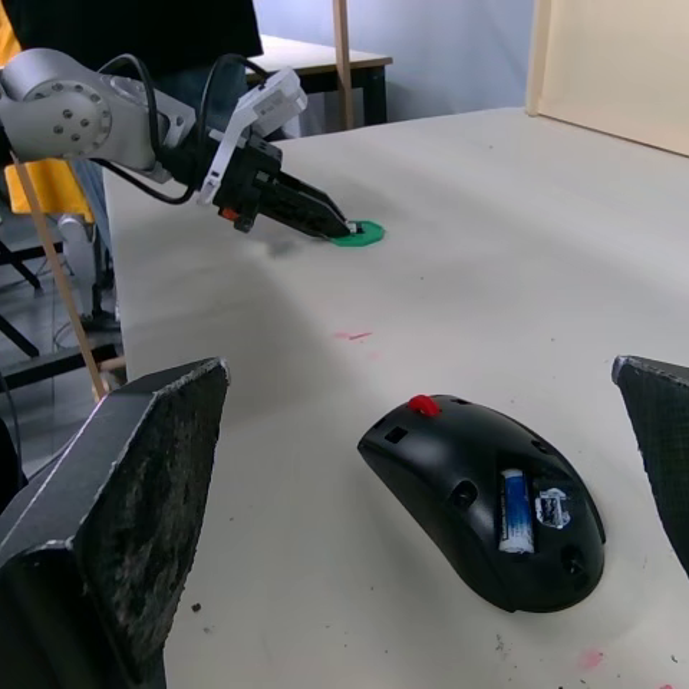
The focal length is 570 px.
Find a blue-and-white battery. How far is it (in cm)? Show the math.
Location: (514, 510)
Opposite edges: (516, 470), (516, 553)
Size in the image = 553 - 470 = 83 px
Physical size ≈ 3.0 cm
Depth = focal length · physical size / size in the image = 570 · 3.0 / 83 = 20.6 cm
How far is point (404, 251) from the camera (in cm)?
44.5
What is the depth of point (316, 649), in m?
0.183
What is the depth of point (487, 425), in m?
0.226
